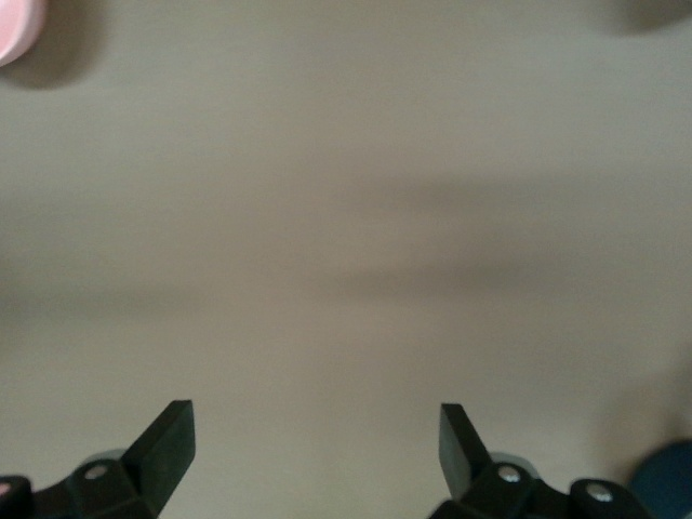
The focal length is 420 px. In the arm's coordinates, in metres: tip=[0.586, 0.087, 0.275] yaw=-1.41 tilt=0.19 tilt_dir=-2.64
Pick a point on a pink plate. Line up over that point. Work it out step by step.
Pink plate: pixel (17, 24)
Spot straight below the gripper: (317, 241)
Gap right in the image ≈ -0.227 m
Gap up in the image ≈ 0.188 m
Image right, in the arm's axes = (cos(yaw), sin(yaw)) = (cos(-1.41), sin(-1.41)) = (0.160, -0.987)
Image up, in the arm's axes = (-sin(yaw), cos(yaw)) = (0.987, 0.160)
Move = gap right × image right + gap up × image up = -0.227 × (0.160, -0.987) + 0.188 × (0.987, 0.160) = (0.149, 0.254) m
Goal = tip + move = (0.586, 0.087) + (0.149, 0.254) = (0.735, 0.341) m
Length of the move = √(0.149² + 0.254²) = 0.294 m
Lined up to begin with (within 0.02 m)? 0.294 ≥ 0.02, so no
